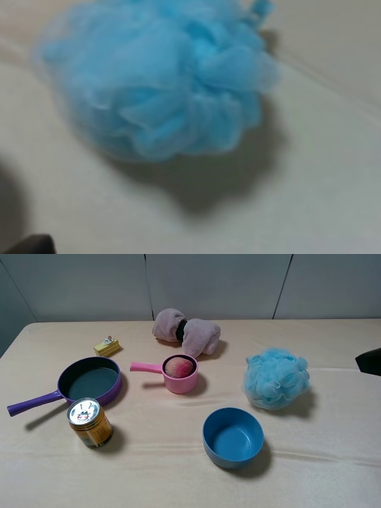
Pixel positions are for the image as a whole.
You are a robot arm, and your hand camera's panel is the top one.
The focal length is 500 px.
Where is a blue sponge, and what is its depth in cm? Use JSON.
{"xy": [160, 63], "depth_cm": 28.1}
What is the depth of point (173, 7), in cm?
30.6
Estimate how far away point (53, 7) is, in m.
0.397
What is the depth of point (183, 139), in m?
0.311
